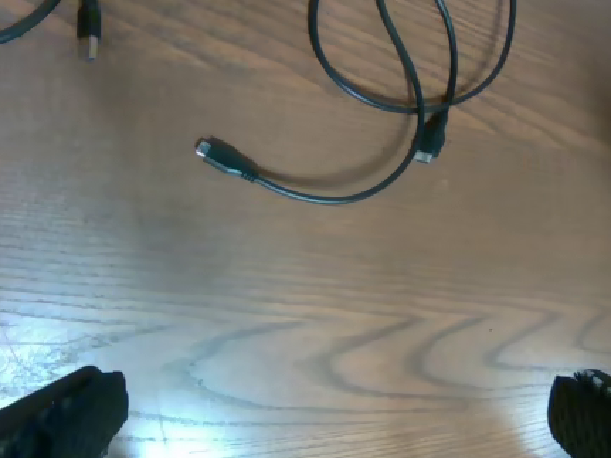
Point to a scale. not in the image
Depth to the free plug located at column 209, row 149, please. 33.0 centimetres
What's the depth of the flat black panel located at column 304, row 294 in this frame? no flat black panel visible
